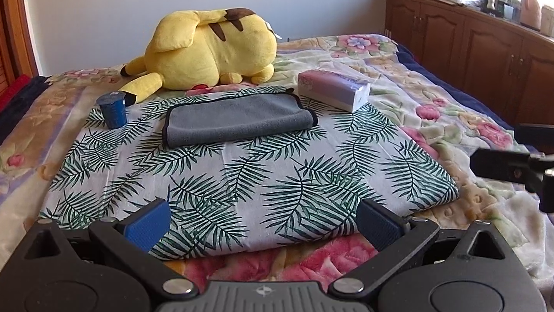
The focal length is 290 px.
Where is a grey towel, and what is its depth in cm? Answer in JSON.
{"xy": [231, 118], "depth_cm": 58.8}
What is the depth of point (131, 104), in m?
0.676
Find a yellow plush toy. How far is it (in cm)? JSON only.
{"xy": [194, 48], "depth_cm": 75.3}
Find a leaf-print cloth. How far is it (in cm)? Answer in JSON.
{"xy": [265, 192], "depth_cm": 41.4}
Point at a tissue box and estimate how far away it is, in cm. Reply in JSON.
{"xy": [343, 92], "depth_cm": 61.9}
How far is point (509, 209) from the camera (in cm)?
35.6
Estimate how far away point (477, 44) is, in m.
1.131
